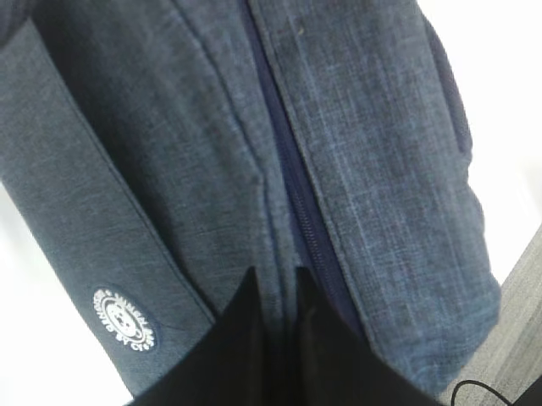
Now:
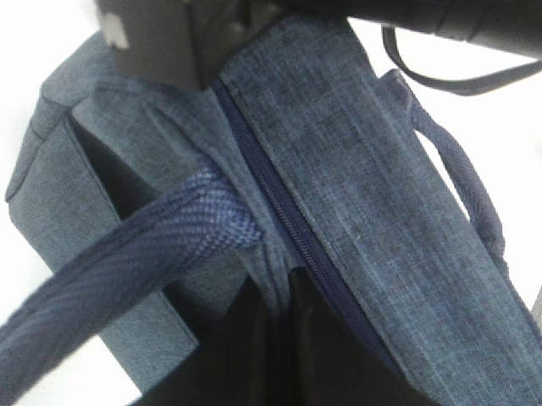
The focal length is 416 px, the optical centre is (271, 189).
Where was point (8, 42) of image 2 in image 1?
out of view
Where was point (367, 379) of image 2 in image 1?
on the gripper
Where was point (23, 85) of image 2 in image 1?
out of view
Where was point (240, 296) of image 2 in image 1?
on the gripper
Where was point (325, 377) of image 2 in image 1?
on the gripper
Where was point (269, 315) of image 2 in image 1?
on the gripper
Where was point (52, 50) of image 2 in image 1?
out of view
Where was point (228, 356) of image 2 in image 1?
on the gripper
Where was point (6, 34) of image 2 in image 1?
out of view
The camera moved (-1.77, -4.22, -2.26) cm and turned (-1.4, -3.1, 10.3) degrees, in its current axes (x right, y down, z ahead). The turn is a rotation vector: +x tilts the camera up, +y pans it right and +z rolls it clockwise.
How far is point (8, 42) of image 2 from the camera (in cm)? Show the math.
Match in image 1: out of view, so can't triangulate
Depth ~ 25.2 cm
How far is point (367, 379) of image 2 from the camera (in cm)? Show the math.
Match in image 1: it moves with the camera, so can't triangulate
Depth ~ 6.9 cm
